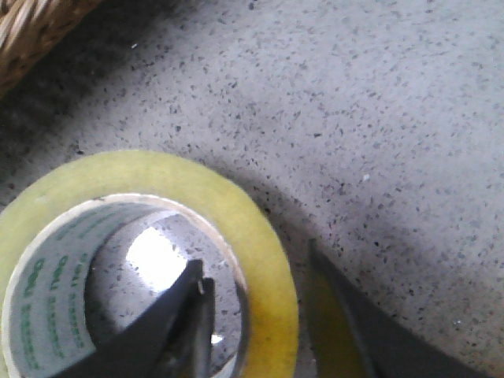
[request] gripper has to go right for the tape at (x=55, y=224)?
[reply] nope
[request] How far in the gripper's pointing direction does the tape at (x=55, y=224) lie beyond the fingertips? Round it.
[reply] about 0.02 metres
